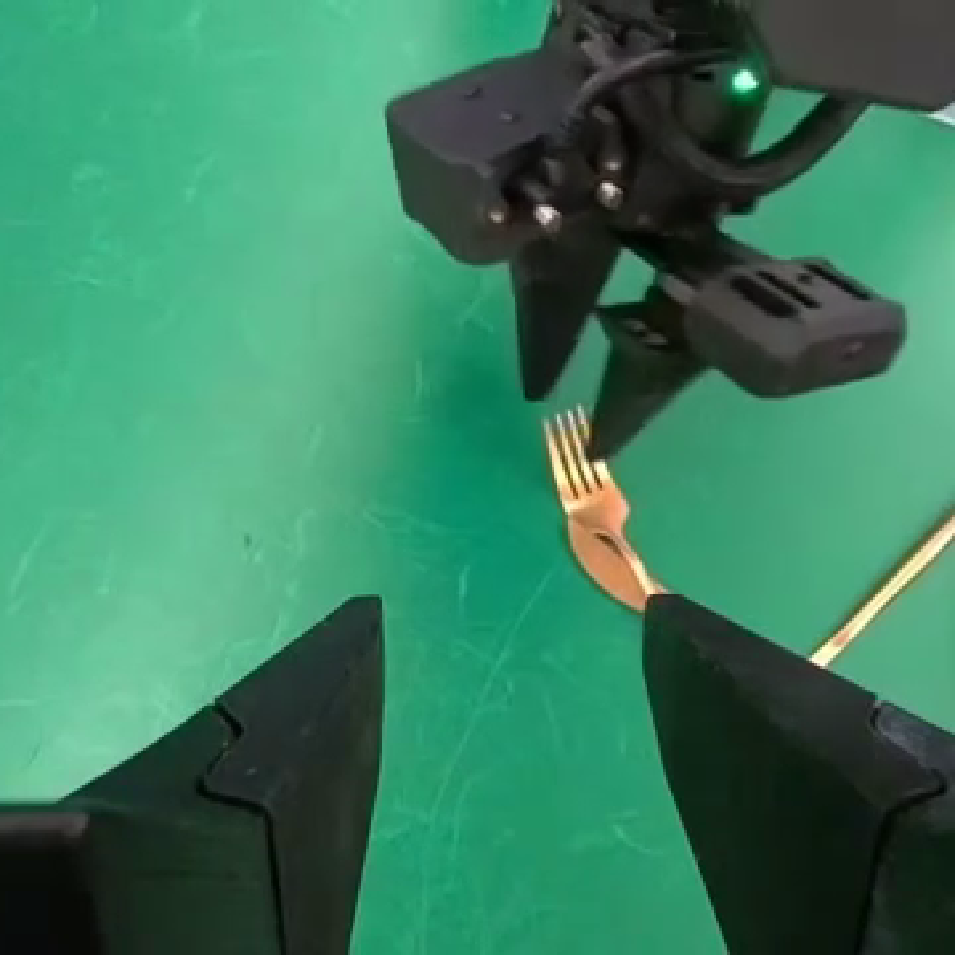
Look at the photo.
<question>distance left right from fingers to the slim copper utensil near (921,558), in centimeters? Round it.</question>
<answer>right: 19 cm</answer>
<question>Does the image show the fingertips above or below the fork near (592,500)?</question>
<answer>below</answer>
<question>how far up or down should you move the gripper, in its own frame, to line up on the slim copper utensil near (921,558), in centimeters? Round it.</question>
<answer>down: 10 cm</answer>
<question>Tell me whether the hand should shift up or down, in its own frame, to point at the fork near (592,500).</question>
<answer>down</answer>
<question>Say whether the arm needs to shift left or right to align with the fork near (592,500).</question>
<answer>right</answer>
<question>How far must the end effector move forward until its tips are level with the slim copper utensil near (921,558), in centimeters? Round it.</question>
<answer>24 cm</answer>
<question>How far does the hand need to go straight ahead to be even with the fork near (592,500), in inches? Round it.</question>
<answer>9 in</answer>
